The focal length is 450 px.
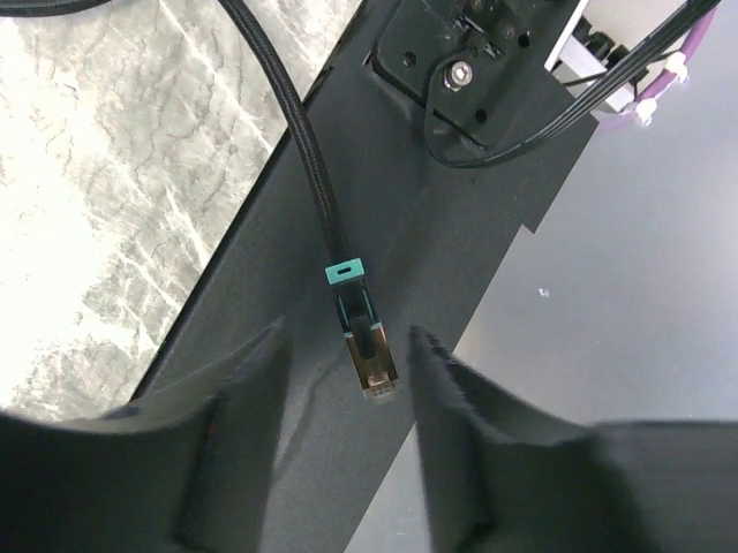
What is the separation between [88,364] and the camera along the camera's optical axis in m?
0.17

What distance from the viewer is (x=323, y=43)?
0.18 metres

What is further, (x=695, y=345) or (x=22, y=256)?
(x=695, y=345)

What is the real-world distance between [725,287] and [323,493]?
259 millimetres

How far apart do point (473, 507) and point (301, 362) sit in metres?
0.14

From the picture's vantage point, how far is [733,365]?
0.910ft

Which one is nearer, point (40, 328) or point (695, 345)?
point (40, 328)

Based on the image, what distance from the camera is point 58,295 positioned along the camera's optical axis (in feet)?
0.55

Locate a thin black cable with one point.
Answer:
[302,138]

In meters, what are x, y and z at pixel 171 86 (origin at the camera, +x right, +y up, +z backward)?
(-0.075, 0.073, -0.171)

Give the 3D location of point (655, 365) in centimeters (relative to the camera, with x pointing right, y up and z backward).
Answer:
(16.6, -5.0, -25.8)

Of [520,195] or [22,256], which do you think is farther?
[520,195]

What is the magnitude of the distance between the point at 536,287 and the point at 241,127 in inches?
6.20

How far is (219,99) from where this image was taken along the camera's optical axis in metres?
0.18

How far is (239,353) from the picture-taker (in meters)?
0.11

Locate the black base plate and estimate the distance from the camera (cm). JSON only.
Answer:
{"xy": [461, 242], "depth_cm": 21.1}

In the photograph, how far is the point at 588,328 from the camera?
9.44 inches

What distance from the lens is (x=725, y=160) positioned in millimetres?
253

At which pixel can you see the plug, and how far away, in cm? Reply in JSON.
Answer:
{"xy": [371, 358], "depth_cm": 13.1}

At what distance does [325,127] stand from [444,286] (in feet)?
0.29
